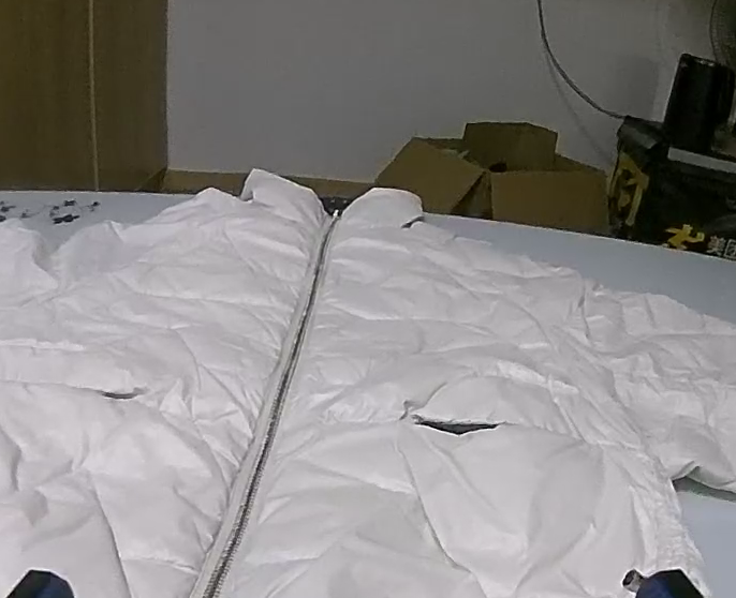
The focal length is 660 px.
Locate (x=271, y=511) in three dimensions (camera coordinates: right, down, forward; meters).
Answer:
(-0.050, 0.111, 0.331)

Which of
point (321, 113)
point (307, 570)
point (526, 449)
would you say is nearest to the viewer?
point (307, 570)

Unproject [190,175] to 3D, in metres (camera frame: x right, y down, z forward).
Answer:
(-0.583, -0.422, 2.123)

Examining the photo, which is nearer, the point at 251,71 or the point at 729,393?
the point at 729,393

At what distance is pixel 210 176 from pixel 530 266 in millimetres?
1653

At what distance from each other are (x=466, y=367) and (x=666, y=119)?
153.3 cm

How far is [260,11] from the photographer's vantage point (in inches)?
75.47

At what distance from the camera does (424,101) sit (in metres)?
2.002

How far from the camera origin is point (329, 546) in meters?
0.295

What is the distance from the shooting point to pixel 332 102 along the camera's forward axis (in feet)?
6.638

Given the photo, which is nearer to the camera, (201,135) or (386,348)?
(386,348)

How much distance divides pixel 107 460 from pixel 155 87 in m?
1.822

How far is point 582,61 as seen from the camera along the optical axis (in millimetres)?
1898

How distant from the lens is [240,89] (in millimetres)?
2022

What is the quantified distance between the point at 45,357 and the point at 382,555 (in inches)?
11.58

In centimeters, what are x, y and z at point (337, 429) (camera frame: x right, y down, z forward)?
(-1.9, 8.0, 40.1)

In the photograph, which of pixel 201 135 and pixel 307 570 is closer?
pixel 307 570

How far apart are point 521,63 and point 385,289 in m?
1.575

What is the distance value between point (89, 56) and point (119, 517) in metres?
1.499

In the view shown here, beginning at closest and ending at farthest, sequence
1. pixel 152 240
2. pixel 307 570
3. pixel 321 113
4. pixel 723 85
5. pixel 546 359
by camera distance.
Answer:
1. pixel 307 570
2. pixel 546 359
3. pixel 152 240
4. pixel 723 85
5. pixel 321 113

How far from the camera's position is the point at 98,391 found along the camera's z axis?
0.416 meters

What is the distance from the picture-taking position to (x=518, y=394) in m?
0.427

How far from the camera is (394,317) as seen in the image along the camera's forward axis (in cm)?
55.8
